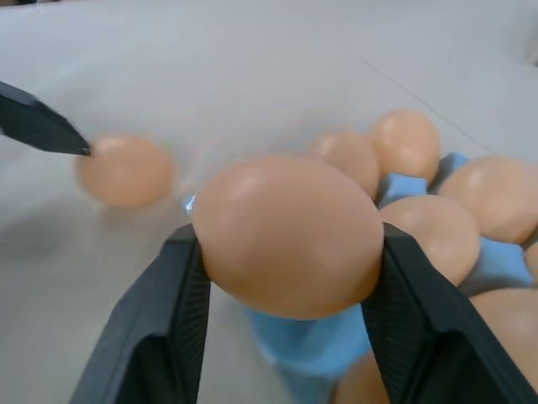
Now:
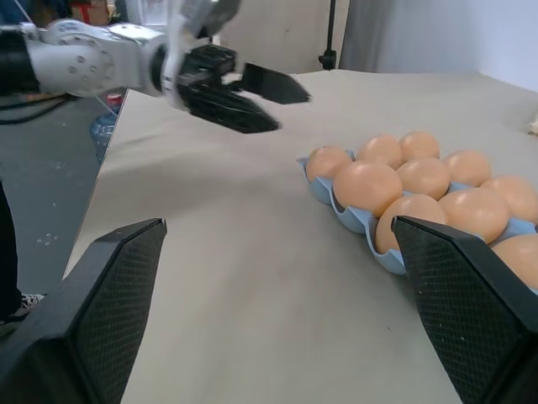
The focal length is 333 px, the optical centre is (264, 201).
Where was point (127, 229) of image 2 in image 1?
on the gripper
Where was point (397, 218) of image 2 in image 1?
on the gripper
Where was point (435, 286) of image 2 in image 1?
on the gripper
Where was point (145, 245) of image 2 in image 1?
on the gripper
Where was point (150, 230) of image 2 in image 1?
on the gripper
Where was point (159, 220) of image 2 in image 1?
on the gripper
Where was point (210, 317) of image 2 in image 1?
out of view
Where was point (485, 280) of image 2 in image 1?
on the gripper
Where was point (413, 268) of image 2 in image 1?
on the gripper
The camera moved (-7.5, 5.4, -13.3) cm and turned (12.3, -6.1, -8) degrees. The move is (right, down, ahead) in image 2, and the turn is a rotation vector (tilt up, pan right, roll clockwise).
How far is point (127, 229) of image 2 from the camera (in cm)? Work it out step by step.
Match in image 1: it moves with the camera, so can't triangulate
Depth by eye ≈ 8.6 cm
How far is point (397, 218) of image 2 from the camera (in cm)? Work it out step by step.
Match in image 1: it moves with the camera, so can't triangulate
Depth by eye ≈ 10.4 cm
